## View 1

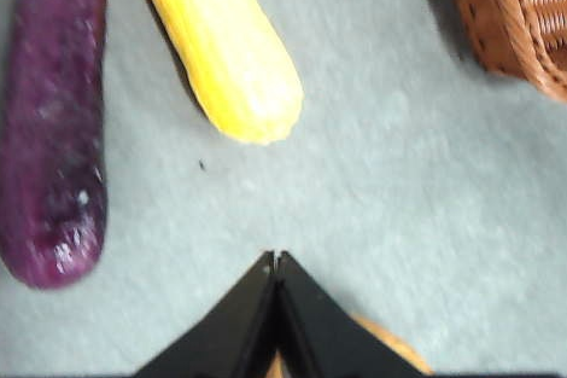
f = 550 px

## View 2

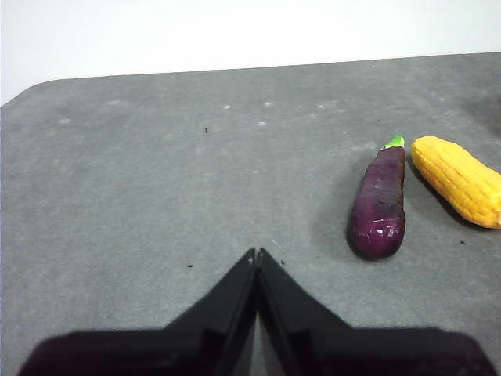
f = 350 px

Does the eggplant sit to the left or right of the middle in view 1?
left
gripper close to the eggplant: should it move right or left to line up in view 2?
right
